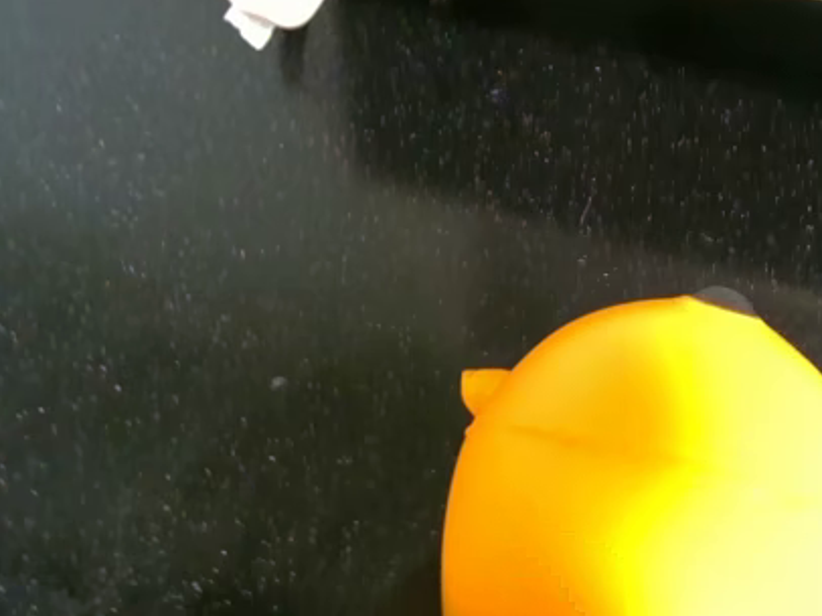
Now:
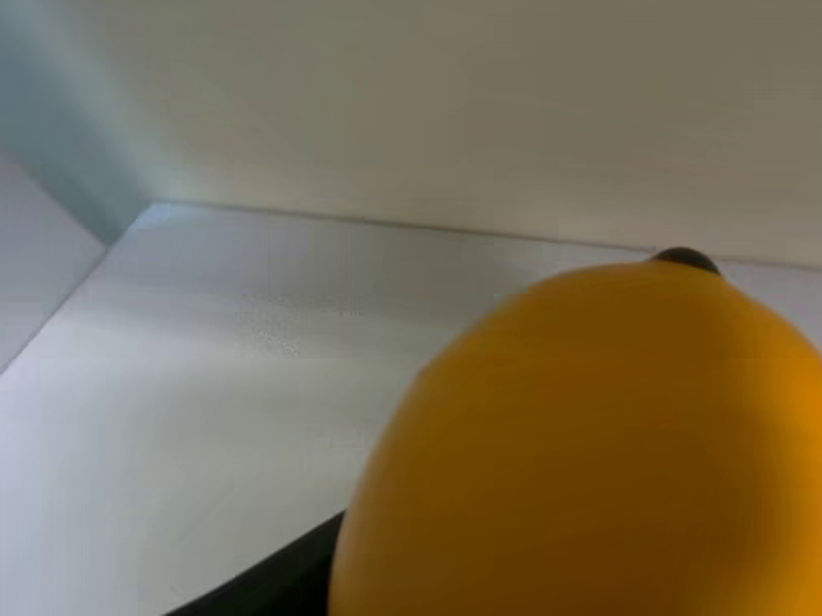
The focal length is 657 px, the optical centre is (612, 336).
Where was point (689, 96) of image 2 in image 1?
out of view
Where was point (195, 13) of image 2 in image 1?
out of view
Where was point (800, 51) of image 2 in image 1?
out of view
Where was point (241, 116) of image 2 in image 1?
out of view
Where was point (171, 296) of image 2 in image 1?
out of view
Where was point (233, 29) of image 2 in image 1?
out of view
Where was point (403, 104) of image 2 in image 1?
out of view
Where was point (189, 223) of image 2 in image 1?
out of view
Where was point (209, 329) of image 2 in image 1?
out of view
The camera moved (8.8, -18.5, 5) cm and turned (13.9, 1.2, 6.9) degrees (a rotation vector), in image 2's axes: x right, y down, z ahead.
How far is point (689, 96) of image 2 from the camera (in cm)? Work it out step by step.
Same point in image 1: out of view, so can't triangulate
Estimated depth ≈ 19.1 cm
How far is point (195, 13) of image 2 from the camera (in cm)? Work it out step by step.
Same point in image 1: out of view, so can't triangulate
Estimated depth ≈ 20.2 cm
